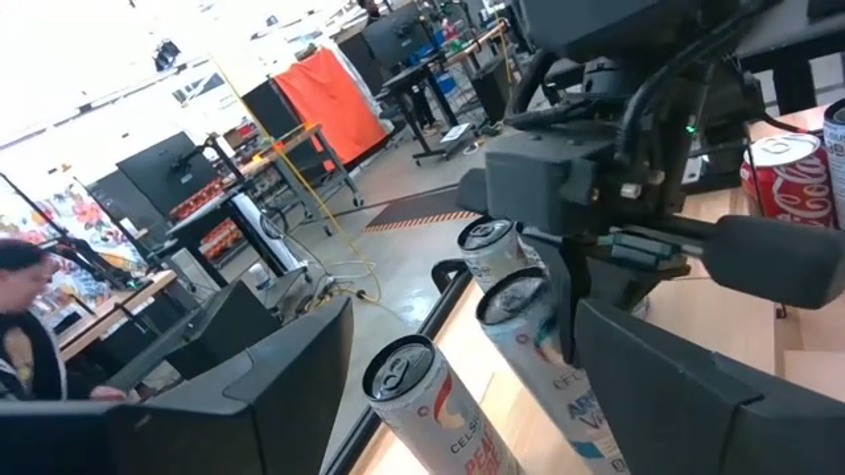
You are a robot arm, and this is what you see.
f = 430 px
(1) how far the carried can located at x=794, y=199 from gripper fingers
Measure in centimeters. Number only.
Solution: 41.3
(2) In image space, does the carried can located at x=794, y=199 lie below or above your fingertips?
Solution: above
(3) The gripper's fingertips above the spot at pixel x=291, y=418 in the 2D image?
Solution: yes
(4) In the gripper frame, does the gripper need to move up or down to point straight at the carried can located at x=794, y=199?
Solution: down
